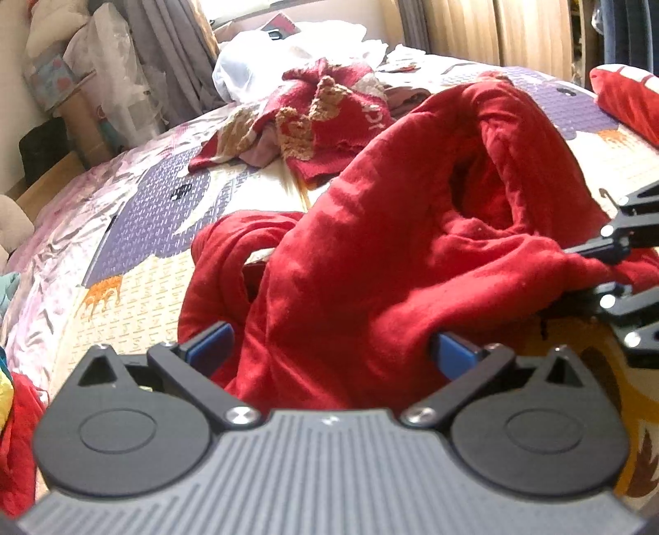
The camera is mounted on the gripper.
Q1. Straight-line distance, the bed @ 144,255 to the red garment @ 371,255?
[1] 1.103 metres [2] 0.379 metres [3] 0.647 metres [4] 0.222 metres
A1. 2

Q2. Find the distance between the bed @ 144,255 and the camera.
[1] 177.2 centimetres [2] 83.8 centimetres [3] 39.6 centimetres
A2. 3

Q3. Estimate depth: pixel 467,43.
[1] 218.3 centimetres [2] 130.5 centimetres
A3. 2

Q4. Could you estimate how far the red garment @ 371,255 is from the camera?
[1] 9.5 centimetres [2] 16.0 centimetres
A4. 2

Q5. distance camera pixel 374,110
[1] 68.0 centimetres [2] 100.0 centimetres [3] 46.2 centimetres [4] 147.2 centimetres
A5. 3

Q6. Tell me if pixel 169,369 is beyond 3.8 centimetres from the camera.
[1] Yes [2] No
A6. 1

